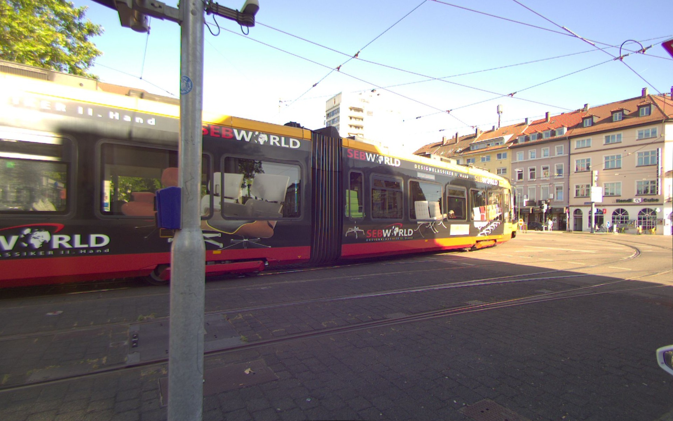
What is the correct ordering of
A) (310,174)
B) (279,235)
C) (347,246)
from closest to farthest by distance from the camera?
1. (279,235)
2. (310,174)
3. (347,246)

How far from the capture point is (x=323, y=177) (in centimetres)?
842

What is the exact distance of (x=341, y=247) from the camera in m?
8.85

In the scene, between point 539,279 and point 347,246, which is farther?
point 347,246

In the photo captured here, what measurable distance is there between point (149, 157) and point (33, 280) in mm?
3730

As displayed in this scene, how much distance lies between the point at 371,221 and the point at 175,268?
495 cm

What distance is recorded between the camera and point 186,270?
6.42 m

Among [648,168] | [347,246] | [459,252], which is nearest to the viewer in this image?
[347,246]

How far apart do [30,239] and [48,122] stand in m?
1.74

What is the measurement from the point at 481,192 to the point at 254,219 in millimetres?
10903

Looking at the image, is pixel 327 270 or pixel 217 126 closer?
pixel 217 126

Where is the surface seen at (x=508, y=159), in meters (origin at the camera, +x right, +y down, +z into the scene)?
(31.18, -9.45, 63.71)

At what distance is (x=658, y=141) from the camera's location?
45289 mm

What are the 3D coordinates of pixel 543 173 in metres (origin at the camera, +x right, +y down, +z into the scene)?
(34.56, -6.43, 58.48)

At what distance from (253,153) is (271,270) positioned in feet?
8.75

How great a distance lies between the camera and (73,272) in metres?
5.47

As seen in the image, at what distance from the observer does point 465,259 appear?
1053 centimetres

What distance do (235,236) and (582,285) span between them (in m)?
7.09

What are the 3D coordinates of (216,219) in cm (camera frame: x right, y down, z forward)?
(-240, 11, 676)

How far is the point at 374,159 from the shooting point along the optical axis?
9578 mm

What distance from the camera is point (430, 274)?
7.87 m

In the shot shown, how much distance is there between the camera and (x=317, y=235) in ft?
26.7

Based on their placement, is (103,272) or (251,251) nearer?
(103,272)
